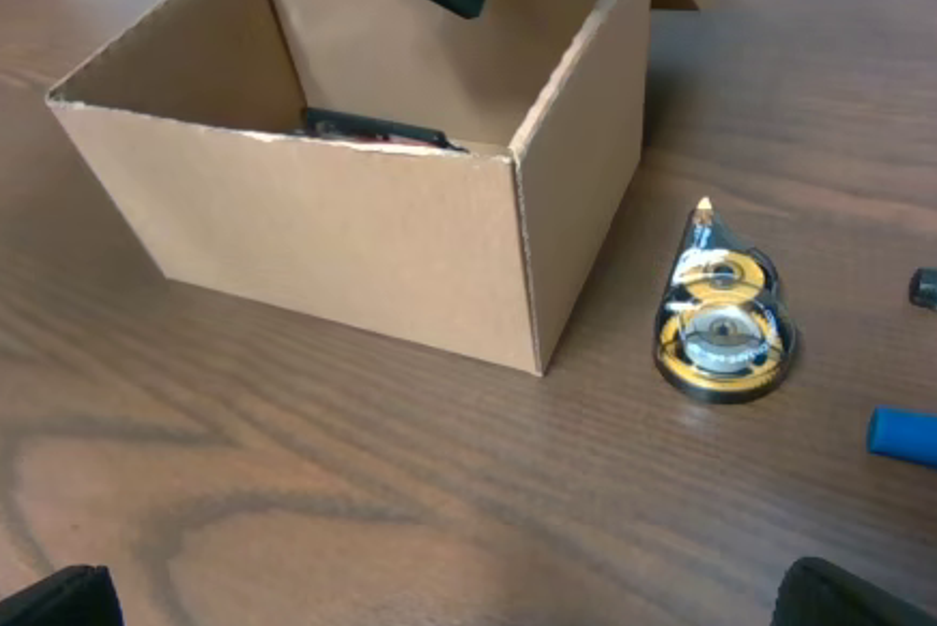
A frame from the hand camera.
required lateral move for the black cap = Right
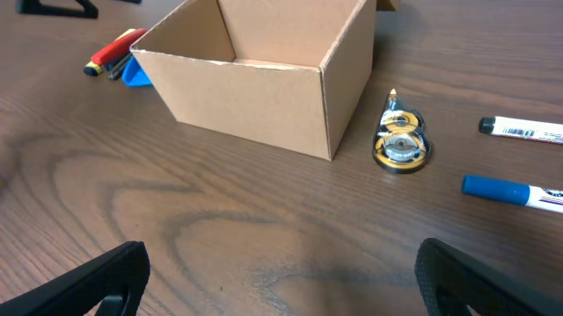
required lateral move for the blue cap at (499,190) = Right
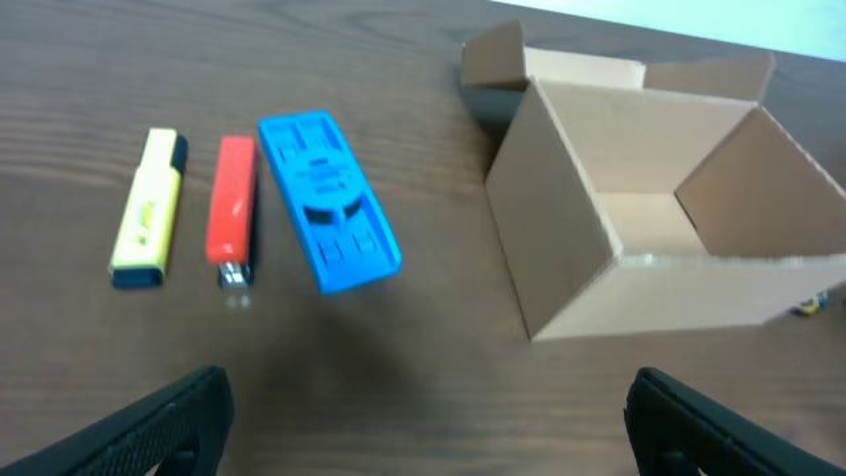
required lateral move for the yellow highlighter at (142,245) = Left
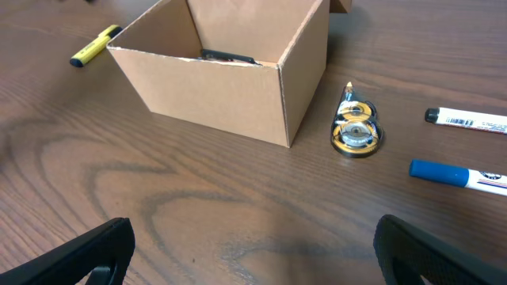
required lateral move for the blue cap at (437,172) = Right
